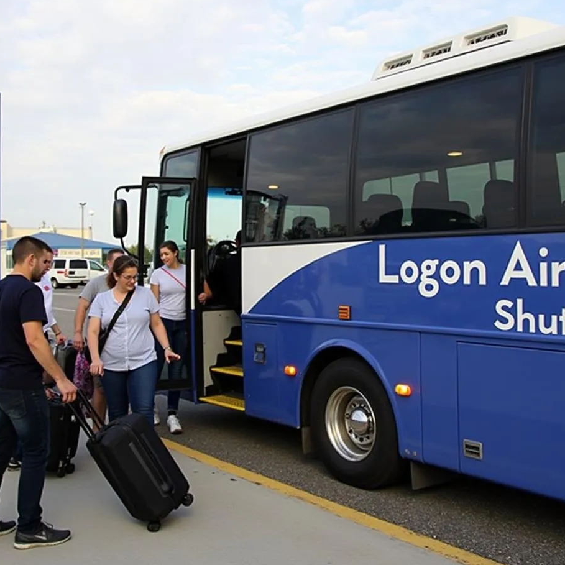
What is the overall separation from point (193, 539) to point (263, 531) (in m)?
0.44

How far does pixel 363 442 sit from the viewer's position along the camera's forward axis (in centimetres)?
567

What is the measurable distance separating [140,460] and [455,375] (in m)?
2.08

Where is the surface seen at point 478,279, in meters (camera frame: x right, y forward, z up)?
(1.21, 4.54, 0.02)

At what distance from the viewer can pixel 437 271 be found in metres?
4.79

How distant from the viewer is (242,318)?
263 inches

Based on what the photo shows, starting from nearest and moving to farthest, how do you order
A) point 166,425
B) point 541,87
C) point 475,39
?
point 541,87 < point 475,39 < point 166,425

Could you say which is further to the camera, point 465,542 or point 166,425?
point 166,425

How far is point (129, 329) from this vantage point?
5.50 m

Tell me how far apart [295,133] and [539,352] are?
116 inches

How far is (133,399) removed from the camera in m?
5.54

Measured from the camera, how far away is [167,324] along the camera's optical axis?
727 centimetres

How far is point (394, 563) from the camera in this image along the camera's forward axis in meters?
4.08

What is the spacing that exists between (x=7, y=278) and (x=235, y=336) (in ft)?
11.7

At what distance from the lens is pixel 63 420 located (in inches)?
224

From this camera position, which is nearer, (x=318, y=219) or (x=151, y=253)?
(x=318, y=219)

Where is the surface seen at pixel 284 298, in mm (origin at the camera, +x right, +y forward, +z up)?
(21, 6152, -131)

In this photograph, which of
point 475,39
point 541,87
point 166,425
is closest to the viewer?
point 541,87

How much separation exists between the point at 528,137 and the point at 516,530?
250 cm

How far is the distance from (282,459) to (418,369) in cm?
204

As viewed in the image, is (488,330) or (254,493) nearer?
(488,330)

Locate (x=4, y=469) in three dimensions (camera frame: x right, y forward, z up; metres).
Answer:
(-1.67, 4.37, -1.13)

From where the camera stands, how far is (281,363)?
6239mm
